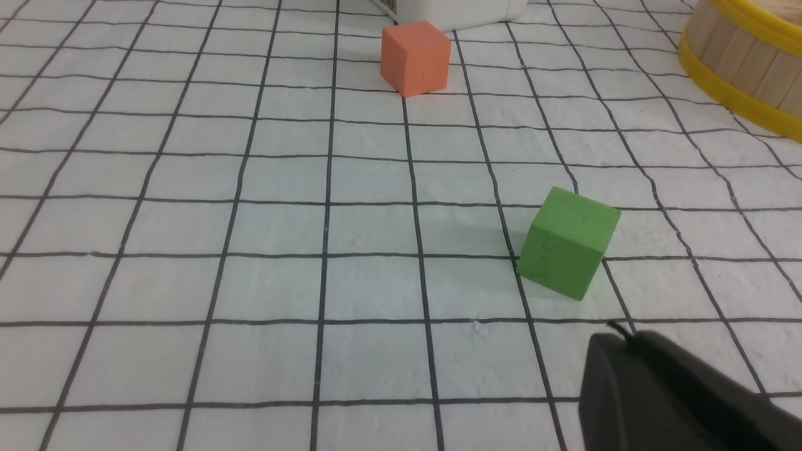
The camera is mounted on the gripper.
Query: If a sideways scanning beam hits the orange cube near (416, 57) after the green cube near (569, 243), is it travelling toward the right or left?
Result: left
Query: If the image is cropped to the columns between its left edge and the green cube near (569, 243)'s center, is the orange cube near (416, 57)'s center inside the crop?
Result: yes
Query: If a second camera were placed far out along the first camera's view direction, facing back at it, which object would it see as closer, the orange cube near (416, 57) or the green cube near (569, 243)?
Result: the orange cube
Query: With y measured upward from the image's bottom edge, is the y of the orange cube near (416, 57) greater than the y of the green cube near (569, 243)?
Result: yes
